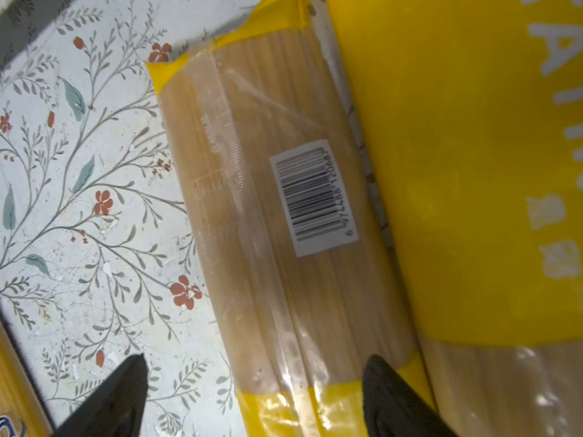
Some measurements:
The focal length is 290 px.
distance camera to the barcode bag at pixel x=282, y=205 ... 4.5 in.
depth at point x=570, y=194 ... 3.6 in.
distance from camera to point x=577, y=130 ... 3.6 in.
point x=206, y=147 camera depth ... 4.6 in.
point-to-point distance the barcode bag at pixel x=282, y=205–point x=577, y=130 ... 3.5 in.
